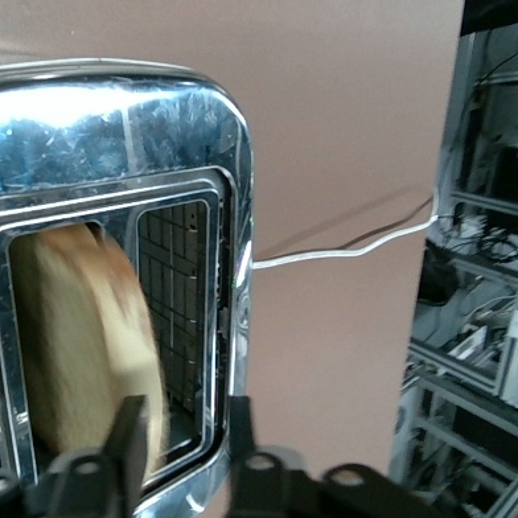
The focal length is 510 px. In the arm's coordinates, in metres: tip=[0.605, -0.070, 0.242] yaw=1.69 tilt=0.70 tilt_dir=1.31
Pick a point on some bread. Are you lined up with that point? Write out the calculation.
Bread: pixel (90, 354)
Spot straight below the gripper: (153, 392)
Gap right in the image ≈ -0.014 m
Gap up in the image ≈ 0.012 m
Image right, in the arm's axes = (cos(yaw), sin(yaw)) = (cos(1.69), sin(1.69)) = (-0.119, 0.993)
Image up, in the arm's axes = (-sin(yaw), cos(yaw)) = (-0.993, -0.119)
Move = gap right * image right + gap up * image up = -0.014 * (-0.119, 0.993) + 0.012 * (-0.993, -0.119) = (-0.010, -0.015) m
New position = tip + move = (0.605, -0.070) + (-0.010, -0.015) = (0.595, -0.085) m
Distance to move = sqrt((-0.010)^2 + (-0.015)^2) = 0.018 m
Lined up (within 0.02 m)? 0.018 < 0.02, so yes
